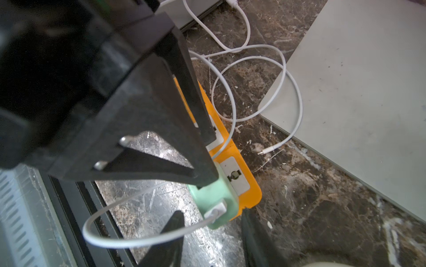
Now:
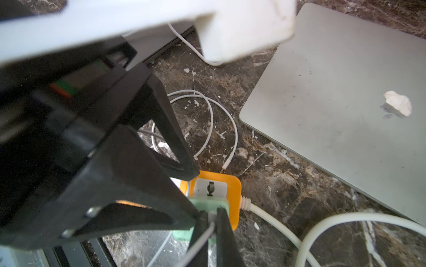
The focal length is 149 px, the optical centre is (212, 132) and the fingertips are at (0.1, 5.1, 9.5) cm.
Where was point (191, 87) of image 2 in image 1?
[207, 75]
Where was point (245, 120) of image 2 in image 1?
[264, 113]
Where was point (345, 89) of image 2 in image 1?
[381, 85]
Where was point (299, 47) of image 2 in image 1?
[330, 33]
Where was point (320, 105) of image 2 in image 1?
[349, 101]
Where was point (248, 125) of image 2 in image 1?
[266, 119]
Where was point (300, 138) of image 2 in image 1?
[324, 137]
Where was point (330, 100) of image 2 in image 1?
[362, 96]
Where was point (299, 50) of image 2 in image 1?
[330, 38]
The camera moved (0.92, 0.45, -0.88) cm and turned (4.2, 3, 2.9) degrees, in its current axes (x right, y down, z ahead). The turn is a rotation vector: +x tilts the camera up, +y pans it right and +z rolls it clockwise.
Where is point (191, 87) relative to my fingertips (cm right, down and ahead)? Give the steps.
Same point in image 1: (207, 75)
Lens distortion: small
Without the rotation = (207, 75) rotated by (-4.2, -3, -2.9) degrees = (197, 88)
Shift in x = 197 - 191 = 6 px, too small to triangulate
Estimated depth ≈ 22.4 cm
Right of the camera ≈ -3.1 cm
Down from the camera ≈ -6.3 cm
From the fingertips = (right, down, depth) - fingertips = (-3.1, -6.3, 22.4) - (0.1, 5.1, 9.5) = (-3.2, -11.4, 12.9) cm
Between the fingers? no
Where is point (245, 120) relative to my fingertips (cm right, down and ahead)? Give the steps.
Same point in image 1: (264, 113)
Lens distortion: small
Without the rotation = (264, 113) rotated by (-4.2, -3, -2.9) degrees = (254, 122)
Shift in x = 254 - 245 = 9 px, too small to triangulate
Estimated depth ≈ 18.8 cm
Right of the camera = (x - centre x) * depth / focal length = (245 - 212) * 18.8 / 149 = 4.2 cm
Down from the camera = (y - centre y) * depth / focal length = (120 - 132) * 18.8 / 149 = -1.5 cm
From the fingertips = (right, down, depth) - fingertips = (4.2, -1.5, 18.8) - (0.1, 5.1, 9.5) = (4.1, -6.6, 9.3) cm
Between the fingers? no
